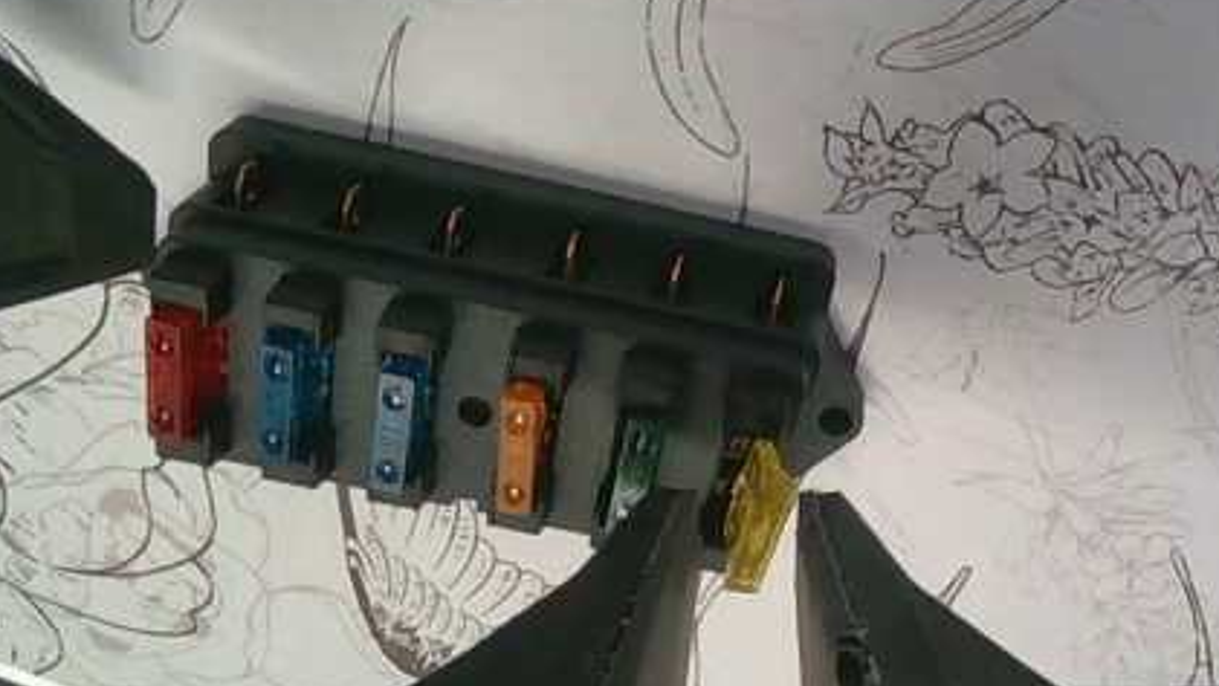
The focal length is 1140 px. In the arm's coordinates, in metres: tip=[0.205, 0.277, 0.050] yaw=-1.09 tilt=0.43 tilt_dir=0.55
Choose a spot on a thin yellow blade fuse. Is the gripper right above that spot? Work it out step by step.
Thin yellow blade fuse: pixel (762, 502)
Spot straight below the gripper: (725, 463)
Error right in the picture ≈ 0.005 m
Error up in the picture ≈ -0.003 m
Picture right, in the arm's axes = (cos(yaw), sin(yaw)) = (cos(-1.09), sin(-1.09)) = (0.462, -0.887)
Picture up, in the arm's axes = (-sin(yaw), cos(yaw)) = (0.887, 0.462)
Move = error right × picture right + error up × picture up = 0.005 × (0.462, -0.887) + (-0.003) × (0.887, 0.462) = (0.000, -0.006) m
Goal = tip + move = (0.205, 0.277) + (0.000, -0.006) = (0.205, 0.271) m
Distance to move = √(0.000² + (-0.006)²) = 0.006 m
Lined up (within 0.02 m)? 0.006 < 0.02, so yes
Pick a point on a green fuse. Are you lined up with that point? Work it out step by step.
Green fuse: pixel (641, 429)
Spot straight below the gripper: (725, 463)
Error right in the picture ≈ -0.012 m
Error up in the picture ≈ 0.006 m
Picture right, in the arm's axes = (cos(yaw), sin(yaw)) = (cos(-1.09), sin(-1.09)) = (0.462, -0.887)
Picture up, in the arm's axes = (-sin(yaw), cos(yaw)) = (0.887, 0.462)
Move = error right × picture right + error up × picture up = -0.012 × (0.462, -0.887) + 0.006 × (0.887, 0.462) = (0.000, 0.013) m
Goal = tip + move = (0.205, 0.277) + (0.000, 0.013) = (0.205, 0.290) m
Distance to move = √(0.000² + 0.013²) = 0.013 m
Lined up (within 0.02 m)? 0.013 < 0.02, so yes
